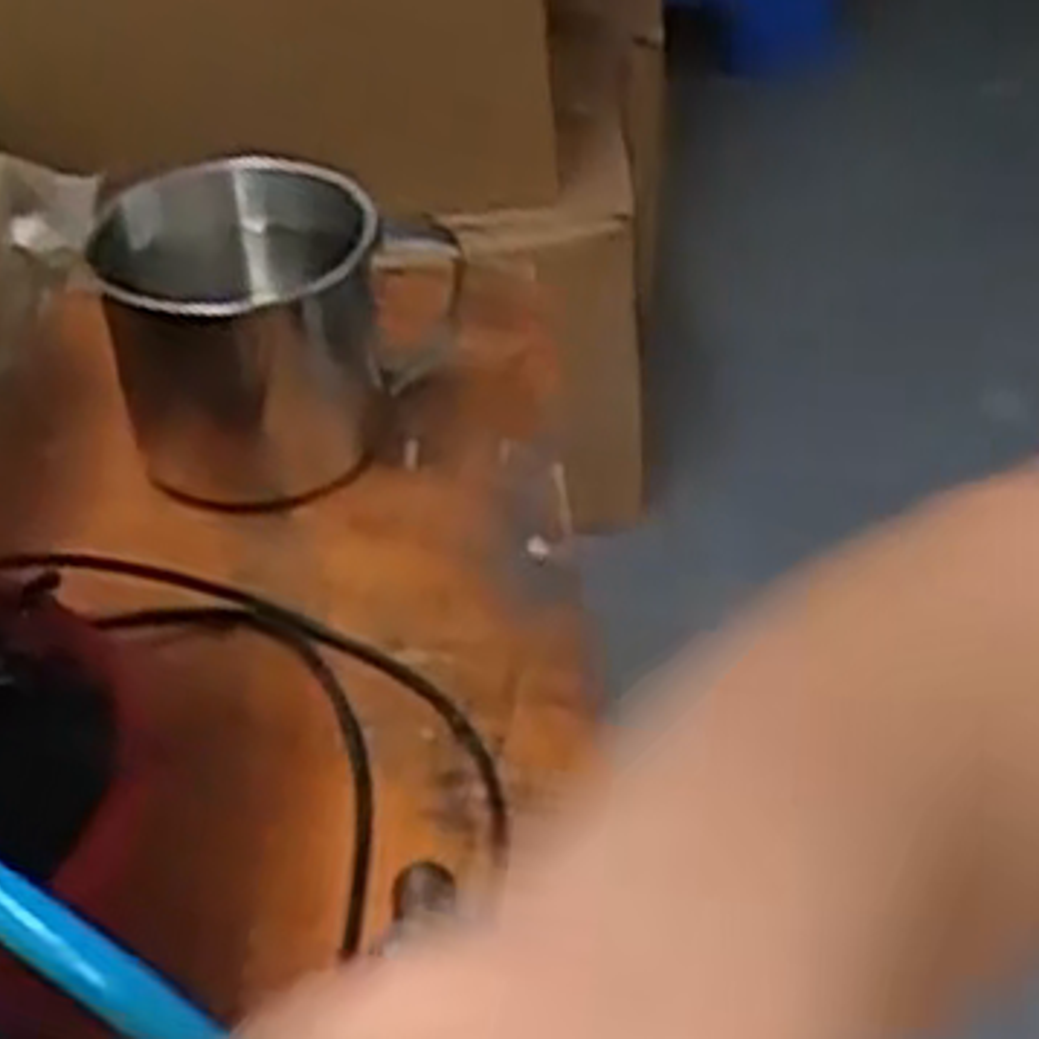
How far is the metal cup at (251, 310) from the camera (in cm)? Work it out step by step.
Endpoints: (84, 260), (463, 260)
Physical size: about 10.3 cm
Apparent size = 463 - 84 = 379 px
Focal length: about 1930 px
Distance = focal length * physical size / apparent size = 1930 * 10.3 / 379 = 52.5 cm
